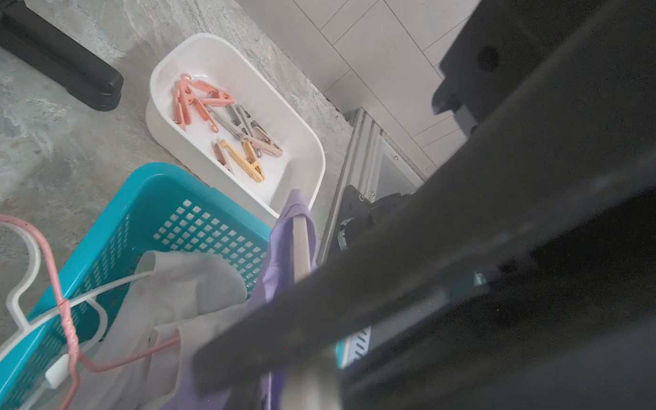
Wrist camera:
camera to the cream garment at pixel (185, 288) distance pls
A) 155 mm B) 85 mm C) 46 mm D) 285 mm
D
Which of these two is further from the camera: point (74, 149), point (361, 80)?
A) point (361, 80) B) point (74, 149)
A
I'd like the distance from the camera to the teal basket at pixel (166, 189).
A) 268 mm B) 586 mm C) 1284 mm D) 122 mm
A
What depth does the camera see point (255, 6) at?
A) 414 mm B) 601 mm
B
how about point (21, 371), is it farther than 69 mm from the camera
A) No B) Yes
B
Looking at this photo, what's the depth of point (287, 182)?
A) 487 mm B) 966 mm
A
